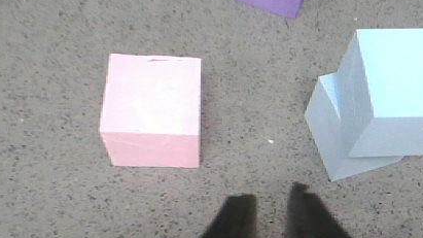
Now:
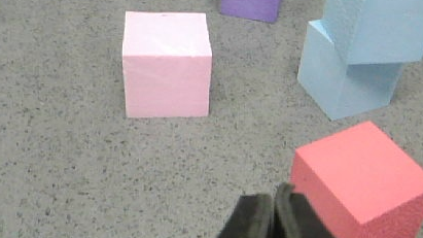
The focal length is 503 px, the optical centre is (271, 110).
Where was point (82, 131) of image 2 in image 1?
[67, 182]
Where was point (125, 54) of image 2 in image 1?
[102, 128]
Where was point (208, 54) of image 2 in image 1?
[194, 133]
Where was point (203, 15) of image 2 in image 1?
[198, 64]
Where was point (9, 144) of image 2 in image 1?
out of view
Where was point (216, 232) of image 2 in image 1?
out of view
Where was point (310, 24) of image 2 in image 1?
[320, 82]
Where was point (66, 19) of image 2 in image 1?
[59, 4]
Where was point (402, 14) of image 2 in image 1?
[419, 131]
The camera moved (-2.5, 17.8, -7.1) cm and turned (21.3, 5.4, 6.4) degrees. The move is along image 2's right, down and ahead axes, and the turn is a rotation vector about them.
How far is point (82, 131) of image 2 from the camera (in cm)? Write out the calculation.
Match in image 1: (67, 182)
Lens distortion: small
Without the rotation = (67, 182) rotated by (-21.3, -5.4, -6.4) degrees = (-4, 435)
Disparity in y = 435 − 131 = 304 px
Pixels from centre = 435 − 110 = 325 px
Depth = (focal length × move down − pixels from centre × move ahead) ÷ disparity = (503 × 17.8 − 325 × (-7.1)) ÷ 304 = (8953.4 − (-2307.5)) ÷ 304 = 11260.9 ÷ 304 = 37.0 cm
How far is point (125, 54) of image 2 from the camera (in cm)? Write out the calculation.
Match in image 1: (102, 128)
Lens distortion: small
Without the rotation = (102, 128) rotated by (-21.3, -5.4, -6.4) degrees = (42, 357)
Disparity in y = 357 − 54 = 303 px
Pixels from centre = 357 − 110 = 247 px
Depth = (focal length × move down − pixels from centre × move ahead) ÷ disparity = (503 × 17.8 − 247 × (-7.1)) ÷ 303 = (8953.4 − (-1753.7)) ÷ 303 = 10707.1 ÷ 303 = 35.3 cm
